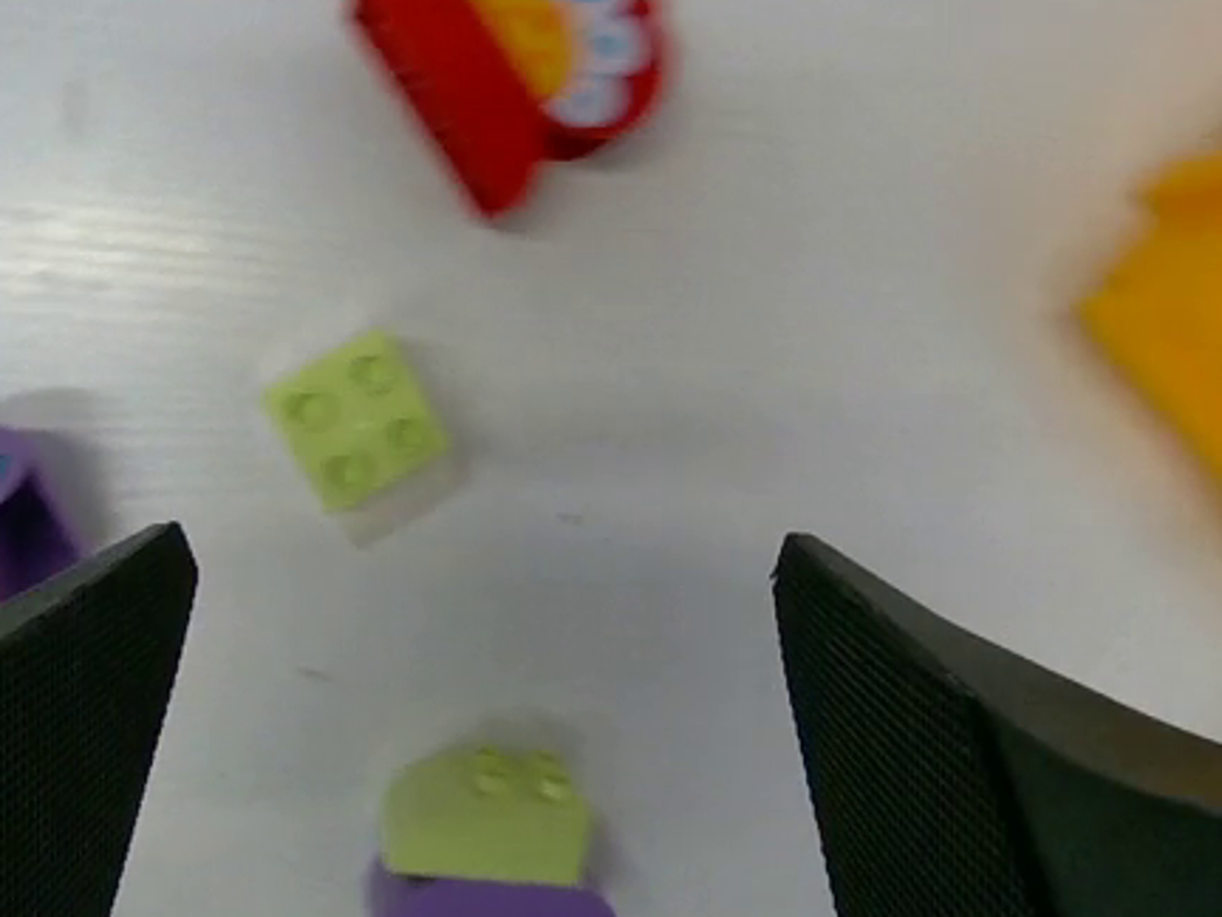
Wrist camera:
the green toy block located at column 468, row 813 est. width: 1.2 in
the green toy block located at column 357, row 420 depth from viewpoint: 9.7 in
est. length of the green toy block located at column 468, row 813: 2.0 in
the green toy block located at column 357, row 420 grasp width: 1.2 in
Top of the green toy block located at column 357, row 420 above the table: 1.6 in
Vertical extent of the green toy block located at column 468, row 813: 1.3 in
